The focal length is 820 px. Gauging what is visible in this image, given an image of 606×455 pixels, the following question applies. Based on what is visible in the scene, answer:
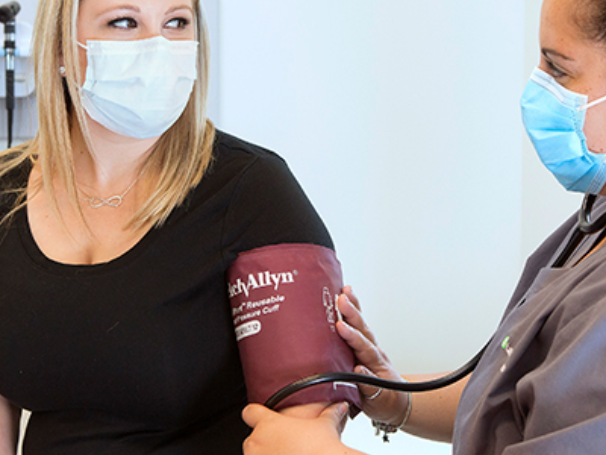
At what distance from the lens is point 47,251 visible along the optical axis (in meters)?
1.23

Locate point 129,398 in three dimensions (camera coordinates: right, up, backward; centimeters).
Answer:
(-24, -23, -114)

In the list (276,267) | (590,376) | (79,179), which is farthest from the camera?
(79,179)

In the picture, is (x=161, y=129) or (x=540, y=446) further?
(x=161, y=129)

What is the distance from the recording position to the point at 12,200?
1.31m

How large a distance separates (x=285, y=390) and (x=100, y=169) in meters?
0.51

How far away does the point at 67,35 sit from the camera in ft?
4.05

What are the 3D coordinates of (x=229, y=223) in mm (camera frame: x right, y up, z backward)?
(-104, 6, -1168)

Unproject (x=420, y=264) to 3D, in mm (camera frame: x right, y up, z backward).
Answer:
(290, -91, -2050)

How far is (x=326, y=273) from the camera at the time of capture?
45.0 inches

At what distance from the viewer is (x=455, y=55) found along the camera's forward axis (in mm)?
1992

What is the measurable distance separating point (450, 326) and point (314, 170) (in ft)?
1.73

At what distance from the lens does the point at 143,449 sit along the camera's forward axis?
3.80 ft

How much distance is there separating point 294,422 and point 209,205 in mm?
349

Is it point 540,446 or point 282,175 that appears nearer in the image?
point 540,446

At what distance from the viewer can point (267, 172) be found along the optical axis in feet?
3.95

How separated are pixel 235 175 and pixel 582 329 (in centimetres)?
58

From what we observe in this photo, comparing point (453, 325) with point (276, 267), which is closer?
point (276, 267)

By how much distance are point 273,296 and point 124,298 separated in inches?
8.3

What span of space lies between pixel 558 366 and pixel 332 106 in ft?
4.15

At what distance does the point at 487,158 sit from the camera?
2.05m

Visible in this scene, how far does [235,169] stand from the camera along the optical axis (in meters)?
1.22

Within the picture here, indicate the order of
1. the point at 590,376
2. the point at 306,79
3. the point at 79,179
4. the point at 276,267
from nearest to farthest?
the point at 590,376, the point at 276,267, the point at 79,179, the point at 306,79
